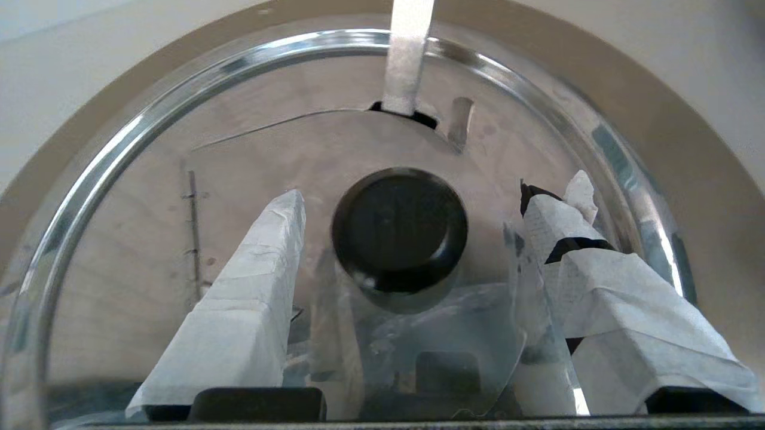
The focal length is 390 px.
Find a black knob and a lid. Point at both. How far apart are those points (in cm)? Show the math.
Black knob: at (398, 229), depth ≈ 11.8 cm
Lid: at (251, 149), depth ≈ 16.9 cm
Gap in the image plane ≈ 7.1 cm
Depth gap = 16.9 − 11.8 = 5.1 cm
Distance = √(gap in the image plane² + depth gap²) = √(7.1² + 5.1²) = 8.7 cm
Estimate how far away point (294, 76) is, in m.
0.181
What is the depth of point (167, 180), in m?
0.167
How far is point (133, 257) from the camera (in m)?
0.155
